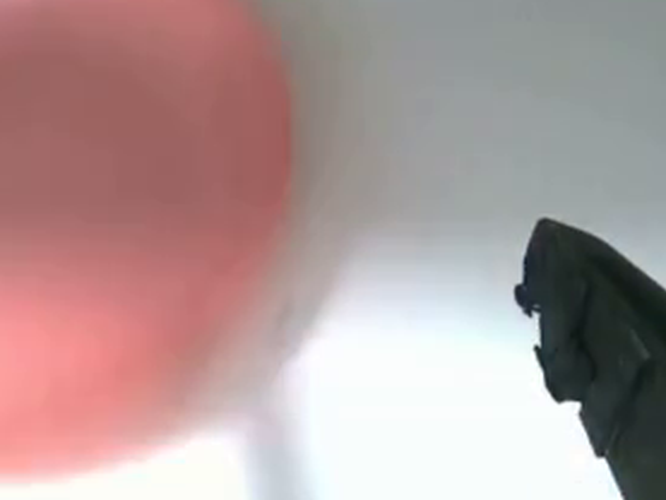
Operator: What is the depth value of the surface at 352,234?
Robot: about 177 mm
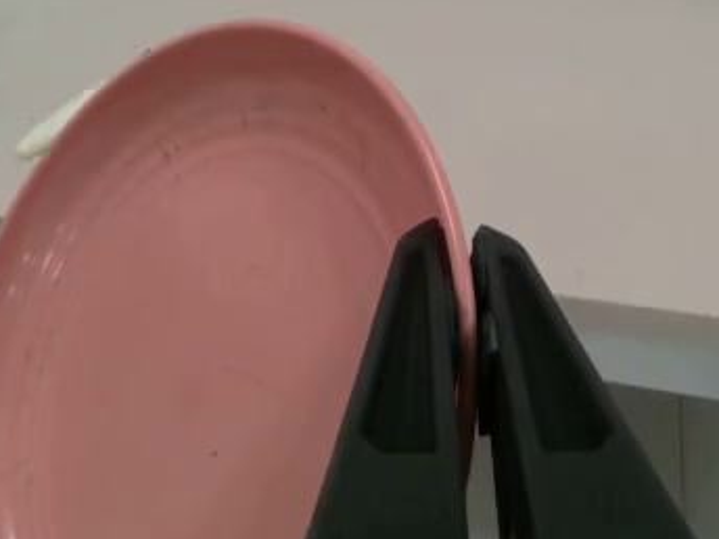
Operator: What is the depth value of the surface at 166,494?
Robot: about 166 mm
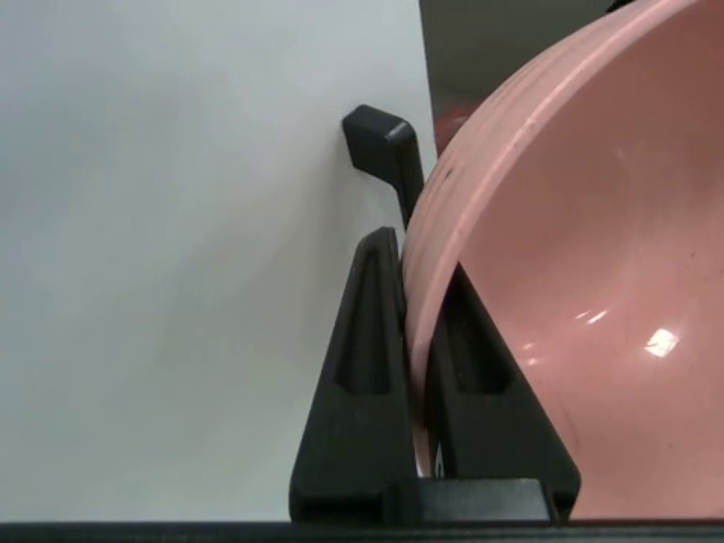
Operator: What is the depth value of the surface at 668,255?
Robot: about 159 mm
